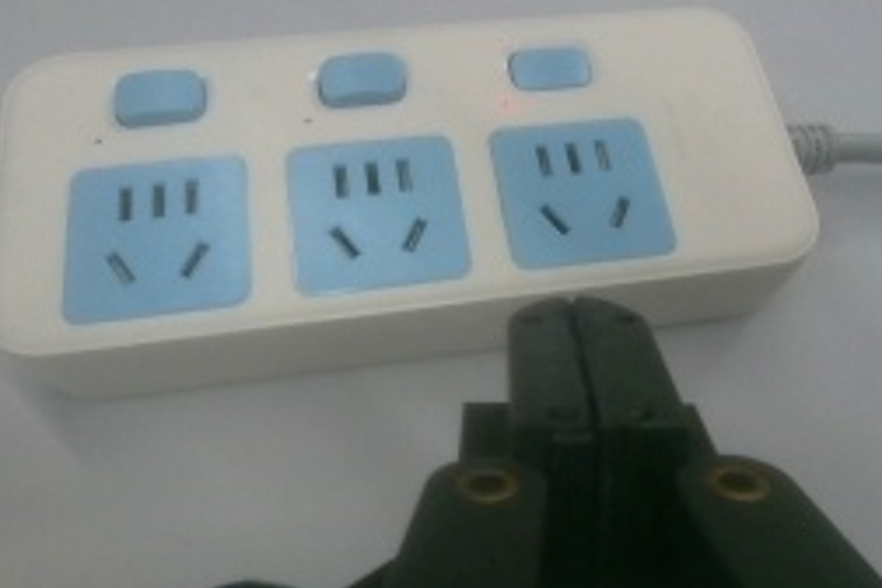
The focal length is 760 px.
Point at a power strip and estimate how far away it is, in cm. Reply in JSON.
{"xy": [288, 204], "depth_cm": 15.2}
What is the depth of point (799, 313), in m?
0.19
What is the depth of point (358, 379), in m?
0.17
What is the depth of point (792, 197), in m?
0.16
